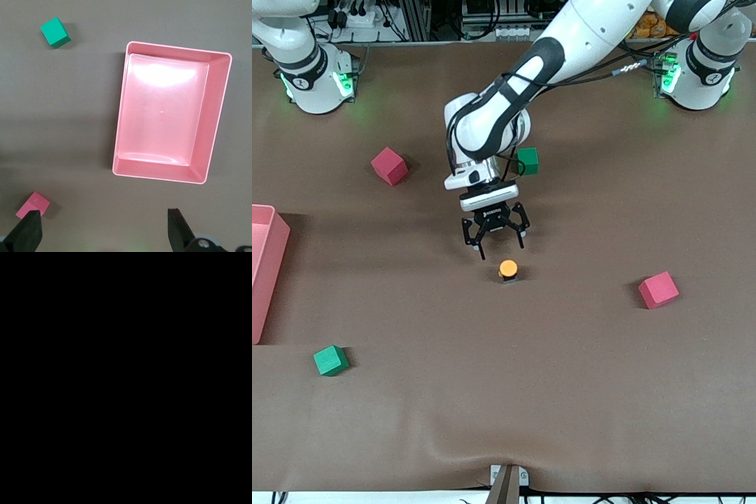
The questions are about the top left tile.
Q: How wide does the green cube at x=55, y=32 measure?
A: Around 5.3cm across.
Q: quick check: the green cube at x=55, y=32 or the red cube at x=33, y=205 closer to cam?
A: Should be the green cube.
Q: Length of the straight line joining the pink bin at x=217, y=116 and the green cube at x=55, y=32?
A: Looks like 45.2cm.
